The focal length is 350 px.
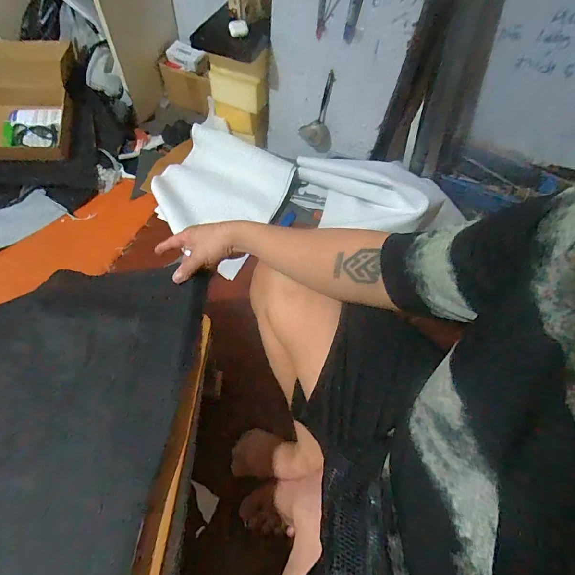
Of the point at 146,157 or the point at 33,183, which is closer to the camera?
the point at 33,183

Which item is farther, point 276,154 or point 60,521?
point 276,154

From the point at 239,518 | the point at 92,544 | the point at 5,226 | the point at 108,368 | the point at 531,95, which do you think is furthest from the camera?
the point at 531,95

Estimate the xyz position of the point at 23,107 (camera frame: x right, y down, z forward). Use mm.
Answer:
(-753, -513, 939)

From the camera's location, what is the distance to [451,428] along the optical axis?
1.042 ft

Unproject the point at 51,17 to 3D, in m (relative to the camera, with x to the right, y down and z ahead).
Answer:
(-0.746, -0.855, 1.040)

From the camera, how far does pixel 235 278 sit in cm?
87.5

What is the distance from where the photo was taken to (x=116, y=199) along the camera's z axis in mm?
968

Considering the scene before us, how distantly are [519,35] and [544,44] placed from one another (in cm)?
6.4

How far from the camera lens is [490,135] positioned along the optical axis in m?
1.107

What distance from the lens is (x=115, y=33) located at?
97.5cm

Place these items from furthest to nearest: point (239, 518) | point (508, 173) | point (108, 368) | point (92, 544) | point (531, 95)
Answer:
point (508, 173) > point (531, 95) > point (239, 518) > point (108, 368) > point (92, 544)

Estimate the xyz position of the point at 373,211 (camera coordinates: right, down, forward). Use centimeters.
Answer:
(22.8, -20.9, 97.8)

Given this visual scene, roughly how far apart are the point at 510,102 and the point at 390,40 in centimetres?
45.3

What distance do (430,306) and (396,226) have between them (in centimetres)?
54.7

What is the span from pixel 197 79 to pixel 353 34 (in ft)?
1.674

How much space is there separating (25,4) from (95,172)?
0.602 metres

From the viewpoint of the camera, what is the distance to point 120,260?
889 mm

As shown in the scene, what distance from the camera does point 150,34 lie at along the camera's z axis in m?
1.024

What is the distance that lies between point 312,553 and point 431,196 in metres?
0.777

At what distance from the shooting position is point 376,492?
36.0 centimetres

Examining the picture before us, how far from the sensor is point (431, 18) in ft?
3.446
